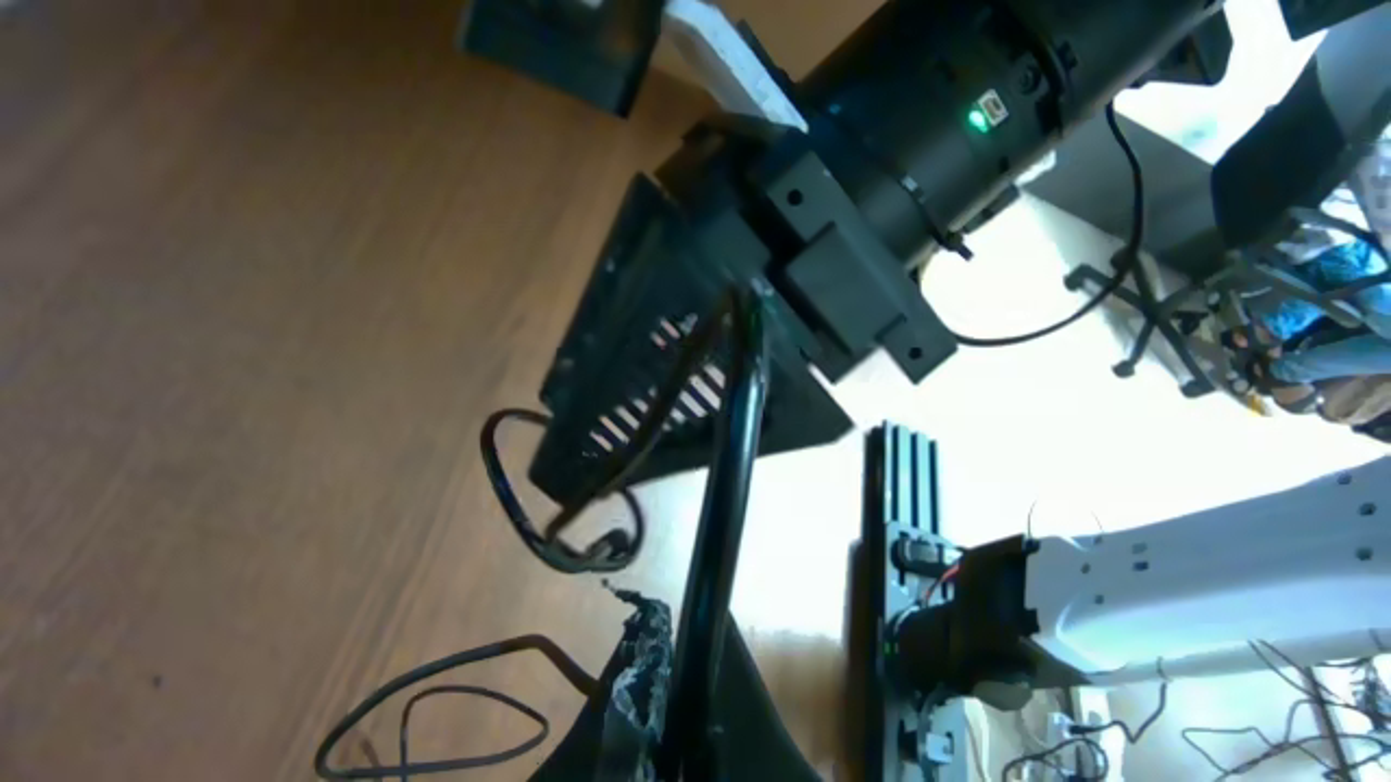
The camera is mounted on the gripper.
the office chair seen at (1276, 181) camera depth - 1910 mm
